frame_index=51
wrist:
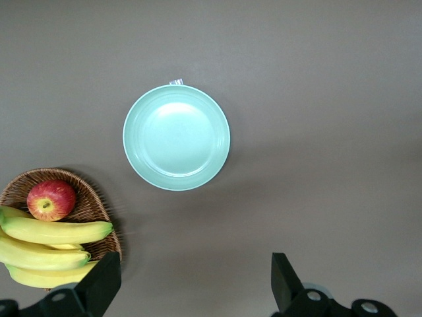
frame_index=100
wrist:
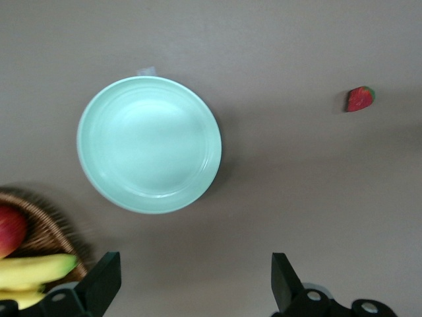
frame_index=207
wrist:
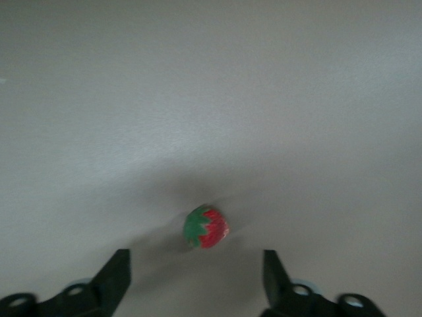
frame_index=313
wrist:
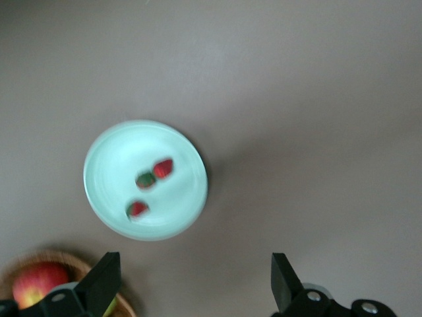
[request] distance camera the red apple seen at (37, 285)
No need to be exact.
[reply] 0.41m.
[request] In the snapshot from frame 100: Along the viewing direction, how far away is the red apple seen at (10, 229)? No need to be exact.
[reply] 0.35m.
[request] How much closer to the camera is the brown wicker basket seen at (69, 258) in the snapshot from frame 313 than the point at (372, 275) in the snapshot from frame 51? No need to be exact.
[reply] 0.13m.
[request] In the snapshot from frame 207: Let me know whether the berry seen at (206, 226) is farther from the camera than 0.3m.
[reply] No.
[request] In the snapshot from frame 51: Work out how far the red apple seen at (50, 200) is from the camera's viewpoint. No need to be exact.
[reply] 0.44m.
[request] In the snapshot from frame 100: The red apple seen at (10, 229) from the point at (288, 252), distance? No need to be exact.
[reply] 0.43m.
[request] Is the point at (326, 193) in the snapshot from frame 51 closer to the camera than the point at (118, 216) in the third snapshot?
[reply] No.
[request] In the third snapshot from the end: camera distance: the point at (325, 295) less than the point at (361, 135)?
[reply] Yes.
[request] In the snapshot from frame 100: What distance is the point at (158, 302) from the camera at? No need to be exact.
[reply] 0.47m.
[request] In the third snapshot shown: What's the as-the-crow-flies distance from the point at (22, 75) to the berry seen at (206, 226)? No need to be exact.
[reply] 0.18m.
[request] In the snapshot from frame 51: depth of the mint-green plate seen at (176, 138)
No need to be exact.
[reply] 0.49m.
